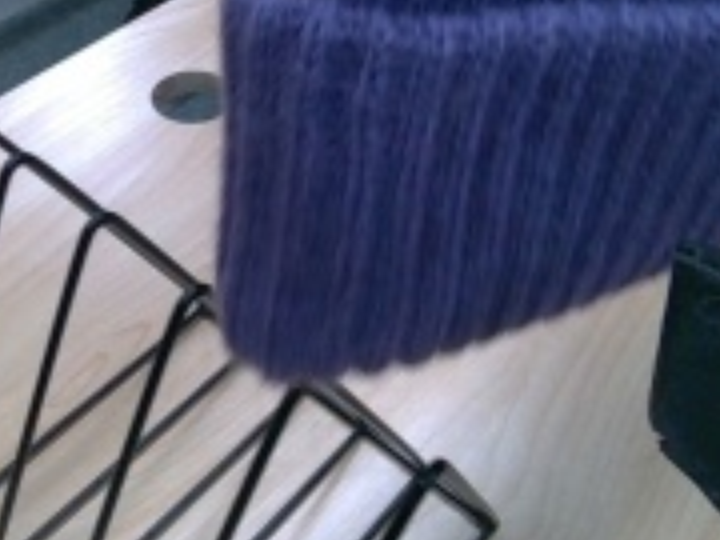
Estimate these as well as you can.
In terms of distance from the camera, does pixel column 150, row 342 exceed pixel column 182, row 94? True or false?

False

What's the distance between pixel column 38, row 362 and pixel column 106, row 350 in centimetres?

3.1 cm

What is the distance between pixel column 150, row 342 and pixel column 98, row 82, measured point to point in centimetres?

19.8 cm

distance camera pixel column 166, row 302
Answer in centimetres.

40.6 cm

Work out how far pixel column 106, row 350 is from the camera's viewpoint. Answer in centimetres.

38.4 cm

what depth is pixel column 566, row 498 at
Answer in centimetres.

37.0 cm

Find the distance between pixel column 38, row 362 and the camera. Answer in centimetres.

37.6 cm

